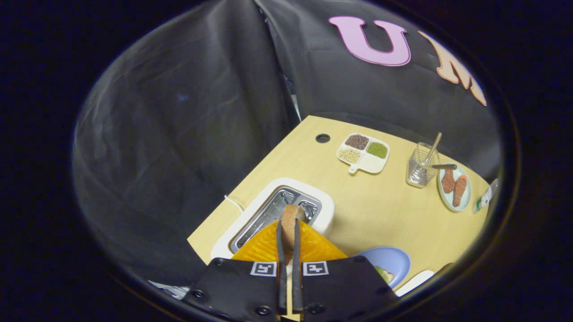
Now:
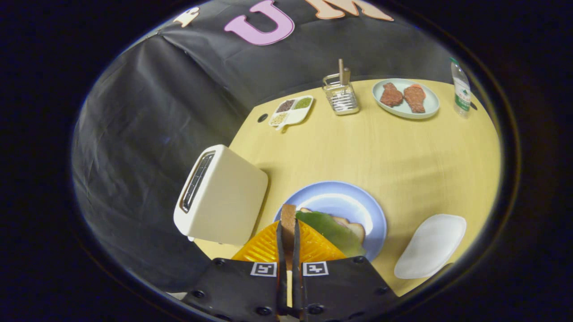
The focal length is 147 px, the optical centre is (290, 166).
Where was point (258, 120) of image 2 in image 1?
[317, 139]
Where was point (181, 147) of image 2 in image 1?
[210, 129]
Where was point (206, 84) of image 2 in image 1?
[272, 66]
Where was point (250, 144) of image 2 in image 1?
[306, 168]
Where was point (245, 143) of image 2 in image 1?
[297, 162]
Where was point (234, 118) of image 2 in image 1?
[281, 118]
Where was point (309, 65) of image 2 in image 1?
[393, 105]
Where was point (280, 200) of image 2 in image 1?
hidden
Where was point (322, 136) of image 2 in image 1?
[390, 200]
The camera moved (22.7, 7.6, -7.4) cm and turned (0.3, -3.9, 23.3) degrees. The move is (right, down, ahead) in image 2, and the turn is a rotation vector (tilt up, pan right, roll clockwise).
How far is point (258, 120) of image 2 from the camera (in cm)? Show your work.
Match in image 1: (317, 139)
Lens distortion: too large to triangulate
Depth by eye ≈ 63.0 cm
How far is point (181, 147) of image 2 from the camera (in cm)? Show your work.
Match in image 1: (210, 129)
Lens distortion: too large to triangulate
Depth by eye ≈ 56.1 cm
